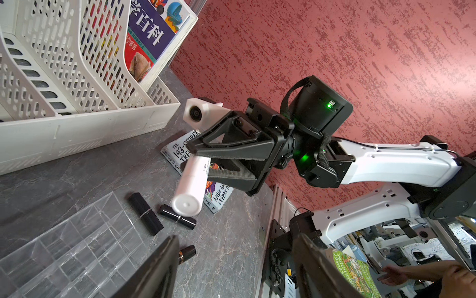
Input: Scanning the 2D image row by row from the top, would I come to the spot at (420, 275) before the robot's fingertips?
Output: no
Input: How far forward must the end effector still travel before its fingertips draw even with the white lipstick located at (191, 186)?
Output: 2.5 cm
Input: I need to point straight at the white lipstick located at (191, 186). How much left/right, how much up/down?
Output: left by 2.9 cm and up by 1.8 cm
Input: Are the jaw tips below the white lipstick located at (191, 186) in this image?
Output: yes
